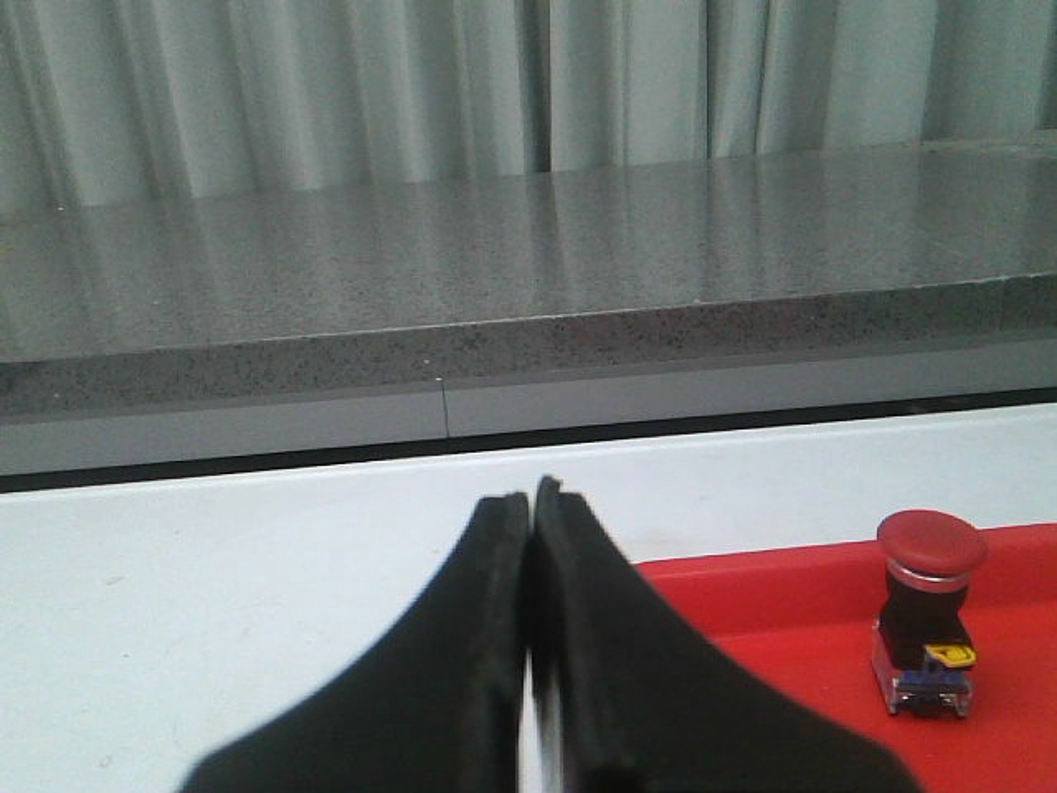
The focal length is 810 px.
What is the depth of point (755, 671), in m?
0.36
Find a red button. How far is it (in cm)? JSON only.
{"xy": [925, 612], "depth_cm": 32.3}
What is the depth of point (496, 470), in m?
0.55
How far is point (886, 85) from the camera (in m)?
1.05
